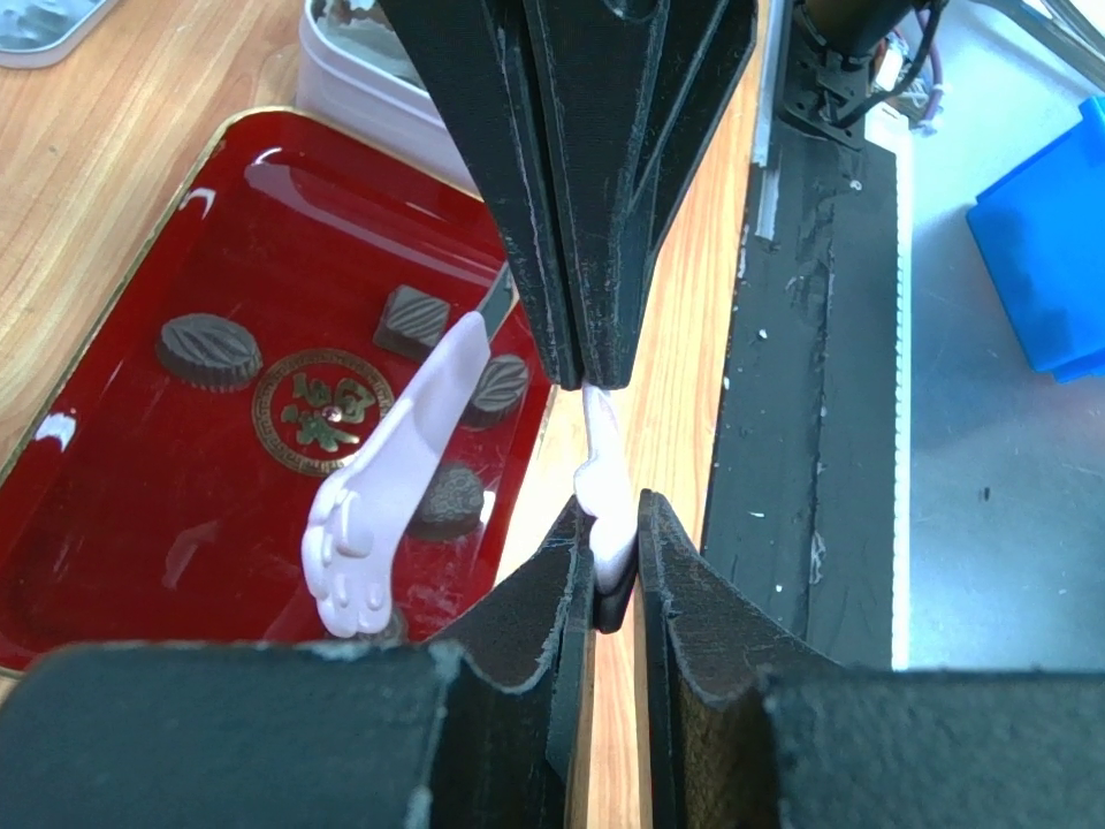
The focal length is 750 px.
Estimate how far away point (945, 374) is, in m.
0.48
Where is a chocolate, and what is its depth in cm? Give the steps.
Position in the image: (211, 355)
Endpoints: (197, 385), (222, 317)
Size in the image = sqrt((222 - 197)^2 + (385 - 317)^2) = 72 px
Real size: about 2.8 cm
Distance = focal length * real size / size in the image = 750 * 2.8 / 72 = 29.2 cm
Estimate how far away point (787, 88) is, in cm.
49.5
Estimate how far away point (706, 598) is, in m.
0.09
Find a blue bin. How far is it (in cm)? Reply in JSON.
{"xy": [1096, 286], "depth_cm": 46.9}
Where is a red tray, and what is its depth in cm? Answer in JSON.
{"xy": [129, 542], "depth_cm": 25.9}
